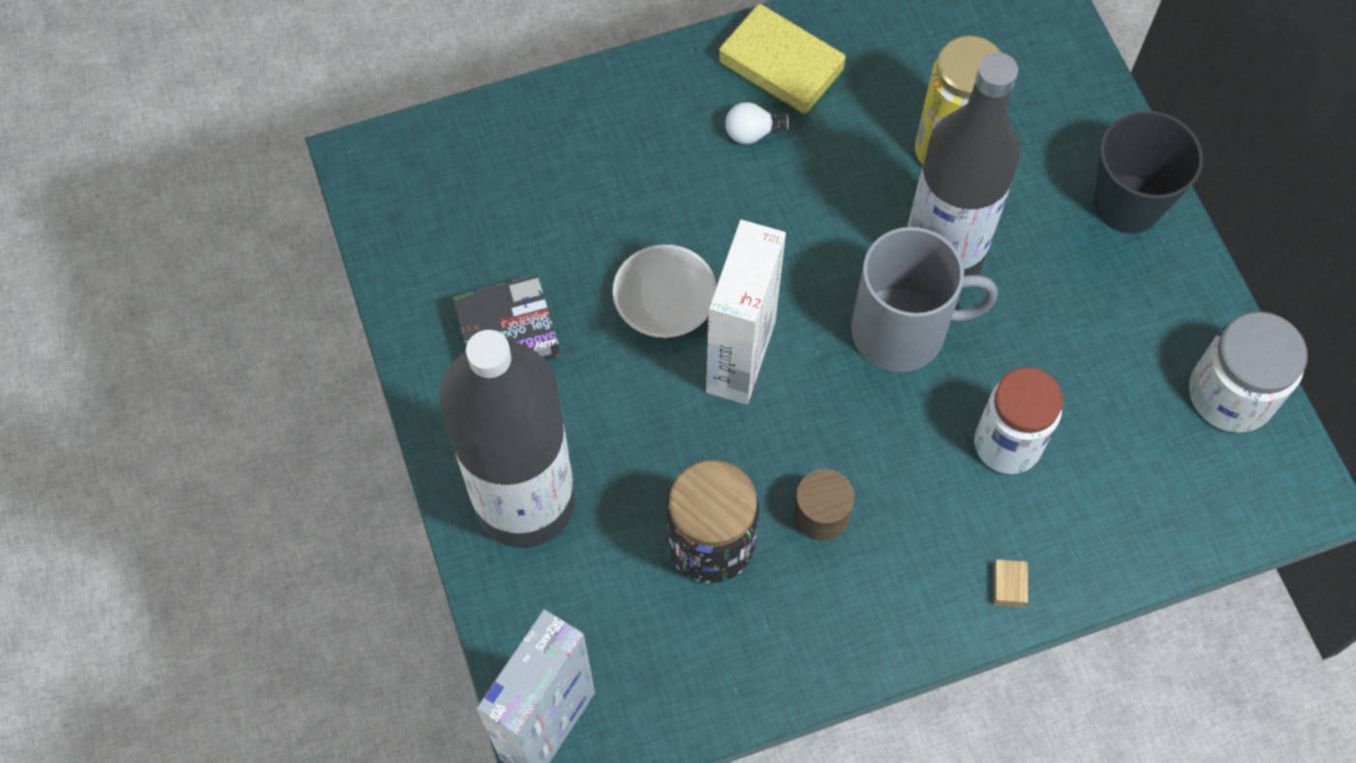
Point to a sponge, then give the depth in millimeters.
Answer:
(782, 60), 1637 millimeters

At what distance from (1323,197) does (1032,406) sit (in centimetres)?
57.5

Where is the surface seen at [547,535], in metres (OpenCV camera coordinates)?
(-0.111, 0.132, 1.459)

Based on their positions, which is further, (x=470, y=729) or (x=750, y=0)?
(x=750, y=0)

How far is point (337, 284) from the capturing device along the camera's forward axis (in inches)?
91.77

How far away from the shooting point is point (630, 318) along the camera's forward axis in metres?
1.542

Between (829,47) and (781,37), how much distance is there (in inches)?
1.88

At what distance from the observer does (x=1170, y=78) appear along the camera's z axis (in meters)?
2.028

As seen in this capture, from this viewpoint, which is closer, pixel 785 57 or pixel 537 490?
pixel 537 490

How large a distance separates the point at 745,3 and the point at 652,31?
145 millimetres

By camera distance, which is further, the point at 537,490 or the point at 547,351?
the point at 547,351

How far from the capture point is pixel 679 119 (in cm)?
164.4

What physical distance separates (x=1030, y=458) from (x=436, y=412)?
1.709 feet

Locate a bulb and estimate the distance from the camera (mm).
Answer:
(753, 123), 1601 mm

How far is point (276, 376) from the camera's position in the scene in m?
2.275

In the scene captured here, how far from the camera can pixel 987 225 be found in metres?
1.468

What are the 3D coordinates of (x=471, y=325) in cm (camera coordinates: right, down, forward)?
(-18.4, -5.0, 152.3)

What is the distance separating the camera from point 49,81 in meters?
2.464

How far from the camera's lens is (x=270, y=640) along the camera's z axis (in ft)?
6.987
